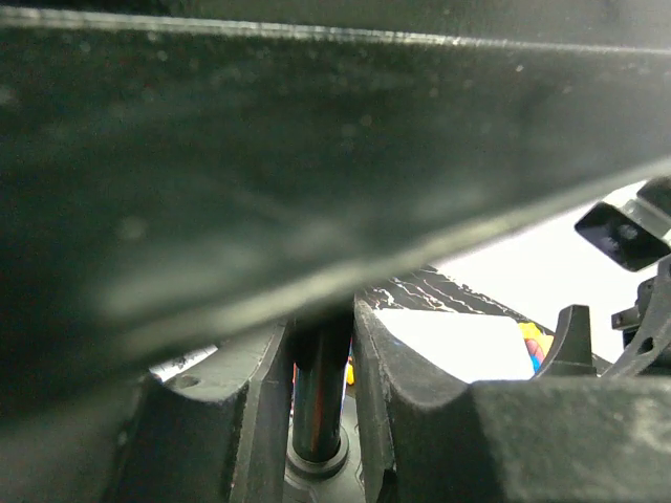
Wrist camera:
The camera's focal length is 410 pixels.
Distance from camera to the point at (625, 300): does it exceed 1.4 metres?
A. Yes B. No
B. No
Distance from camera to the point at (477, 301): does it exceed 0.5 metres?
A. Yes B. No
A. Yes
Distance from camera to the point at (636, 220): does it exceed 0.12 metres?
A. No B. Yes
B. Yes
